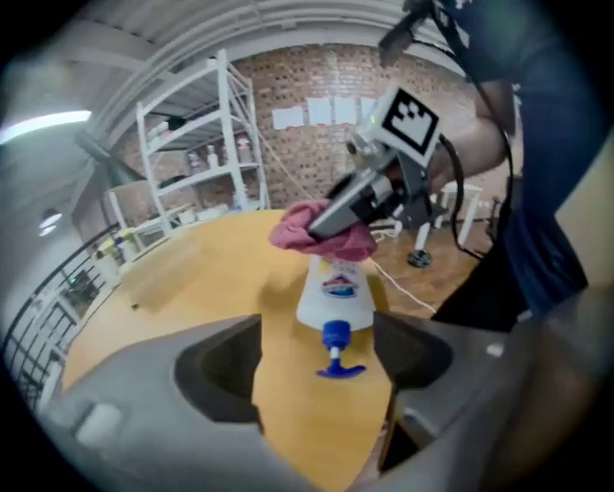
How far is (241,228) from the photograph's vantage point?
517 mm

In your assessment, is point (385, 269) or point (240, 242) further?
point (385, 269)

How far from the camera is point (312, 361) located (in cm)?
14.1

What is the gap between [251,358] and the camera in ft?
0.207

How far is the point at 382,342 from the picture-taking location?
0.240 feet

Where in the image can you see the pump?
(337, 334)

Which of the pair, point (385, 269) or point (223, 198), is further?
point (223, 198)

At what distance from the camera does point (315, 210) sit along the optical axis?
6.35 inches

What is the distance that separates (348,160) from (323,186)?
1.306ft

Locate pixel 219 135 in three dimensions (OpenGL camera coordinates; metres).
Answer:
(-1.016, 1.159, -1.176)

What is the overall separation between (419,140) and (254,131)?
1.676 metres

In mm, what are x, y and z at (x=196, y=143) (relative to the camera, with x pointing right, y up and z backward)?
(-1329, 1133, -1169)

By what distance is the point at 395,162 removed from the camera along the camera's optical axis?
10.3 cm

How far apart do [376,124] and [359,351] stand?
22.9cm

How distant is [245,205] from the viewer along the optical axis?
1.062 metres

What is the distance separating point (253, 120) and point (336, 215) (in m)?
1.690

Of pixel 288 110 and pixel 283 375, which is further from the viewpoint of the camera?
pixel 288 110

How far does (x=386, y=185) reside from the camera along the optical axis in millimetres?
119
